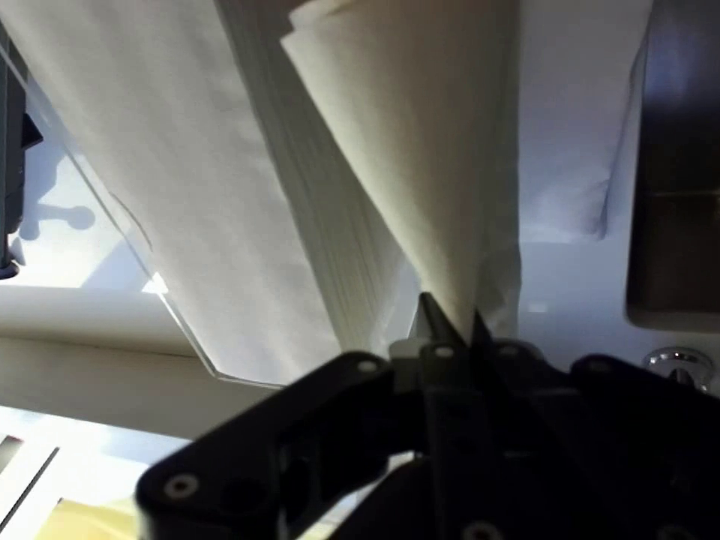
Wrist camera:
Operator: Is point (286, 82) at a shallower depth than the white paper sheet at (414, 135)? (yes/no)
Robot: No
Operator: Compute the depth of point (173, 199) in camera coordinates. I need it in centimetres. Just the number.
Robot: 18.9
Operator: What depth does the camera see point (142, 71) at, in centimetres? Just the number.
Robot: 15.8
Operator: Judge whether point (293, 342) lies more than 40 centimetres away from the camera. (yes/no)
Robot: No
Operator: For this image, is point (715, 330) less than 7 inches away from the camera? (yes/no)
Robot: No
